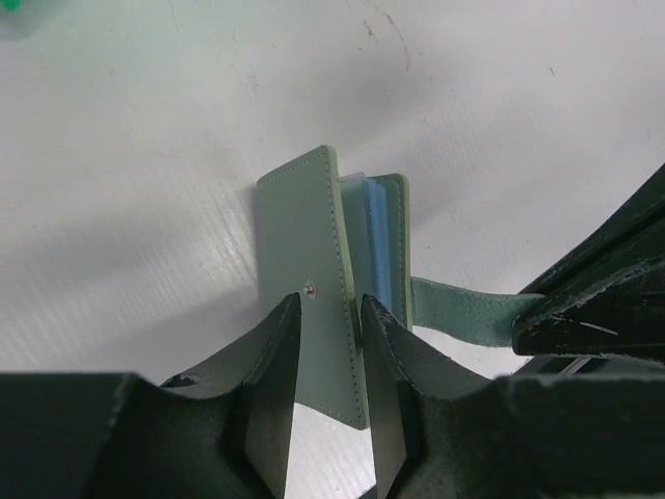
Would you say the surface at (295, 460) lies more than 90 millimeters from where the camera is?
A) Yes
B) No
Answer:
A)
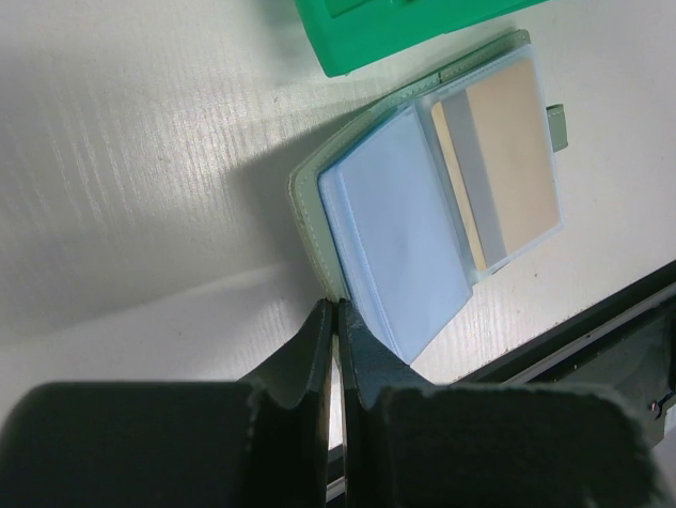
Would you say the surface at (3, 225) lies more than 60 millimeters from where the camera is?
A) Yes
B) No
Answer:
A)
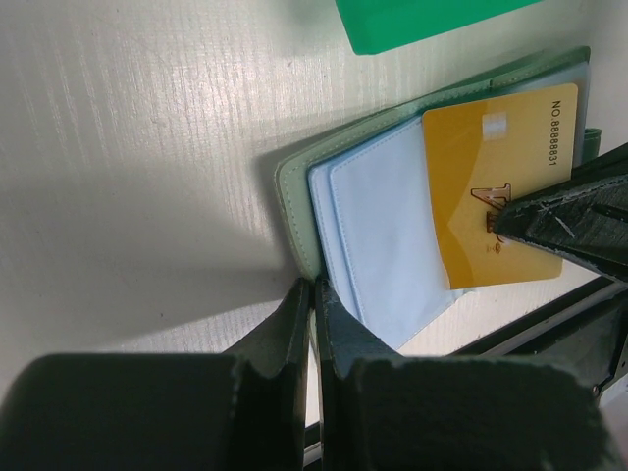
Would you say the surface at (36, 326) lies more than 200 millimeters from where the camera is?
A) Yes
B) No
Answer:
B)
